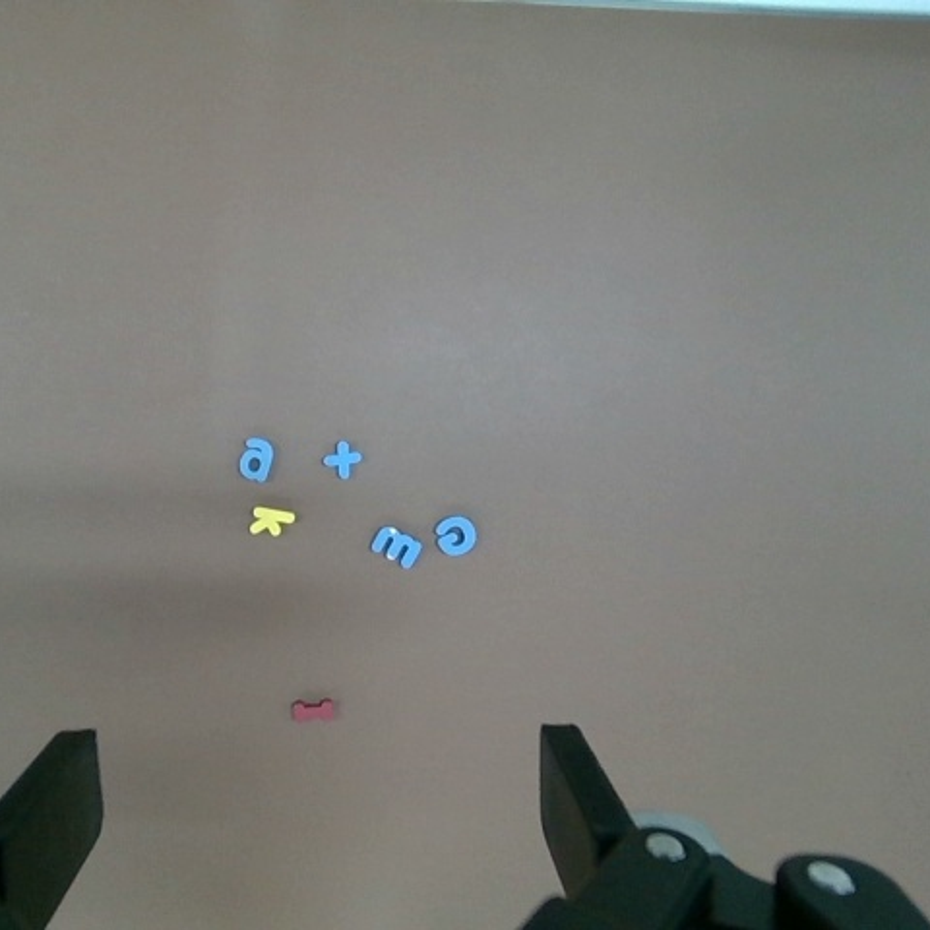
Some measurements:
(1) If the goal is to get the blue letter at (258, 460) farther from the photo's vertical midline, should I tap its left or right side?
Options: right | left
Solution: right
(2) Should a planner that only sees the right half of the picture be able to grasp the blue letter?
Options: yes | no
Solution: no
